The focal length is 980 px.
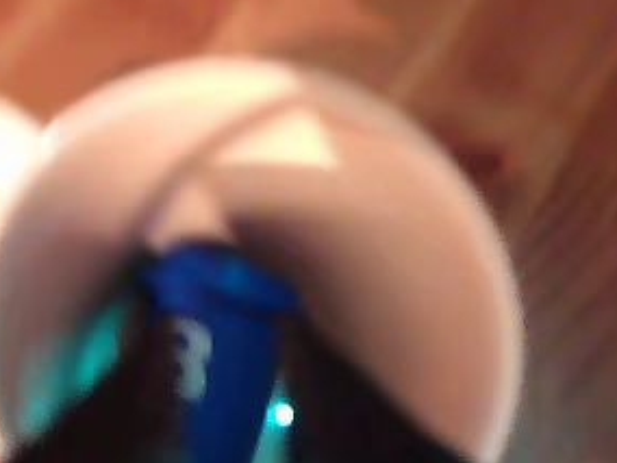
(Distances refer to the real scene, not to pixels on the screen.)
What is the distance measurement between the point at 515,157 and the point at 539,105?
1.8 cm

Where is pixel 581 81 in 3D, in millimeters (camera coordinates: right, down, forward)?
(72, -40, 268)

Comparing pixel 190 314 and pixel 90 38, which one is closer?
pixel 190 314

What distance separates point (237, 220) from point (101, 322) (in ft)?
0.107

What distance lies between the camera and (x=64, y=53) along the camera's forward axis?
0.249m

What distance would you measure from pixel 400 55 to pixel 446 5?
0.022 meters

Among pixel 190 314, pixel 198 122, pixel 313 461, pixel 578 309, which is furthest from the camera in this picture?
pixel 578 309

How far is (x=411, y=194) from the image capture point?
163mm

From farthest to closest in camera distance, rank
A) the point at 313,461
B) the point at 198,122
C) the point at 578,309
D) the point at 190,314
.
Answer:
the point at 578,309 > the point at 190,314 > the point at 198,122 > the point at 313,461

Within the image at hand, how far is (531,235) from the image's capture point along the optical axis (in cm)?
24.9

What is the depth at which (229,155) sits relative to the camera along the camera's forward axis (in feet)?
0.567

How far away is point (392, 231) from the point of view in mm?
172

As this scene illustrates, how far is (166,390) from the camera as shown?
0.349 feet

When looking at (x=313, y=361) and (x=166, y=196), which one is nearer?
(x=313, y=361)

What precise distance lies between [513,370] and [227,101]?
60 mm

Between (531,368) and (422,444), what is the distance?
0.147m

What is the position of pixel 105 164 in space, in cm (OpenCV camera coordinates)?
(-3.4, -1.1, 16.0)

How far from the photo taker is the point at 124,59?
0.823 ft

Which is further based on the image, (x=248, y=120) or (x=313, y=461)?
(x=248, y=120)

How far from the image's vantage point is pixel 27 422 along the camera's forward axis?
14.9 centimetres

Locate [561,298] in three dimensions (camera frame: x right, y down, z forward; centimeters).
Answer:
(5.9, 1.5, 24.4)

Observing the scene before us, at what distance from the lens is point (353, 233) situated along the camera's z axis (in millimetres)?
181

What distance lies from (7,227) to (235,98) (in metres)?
0.043
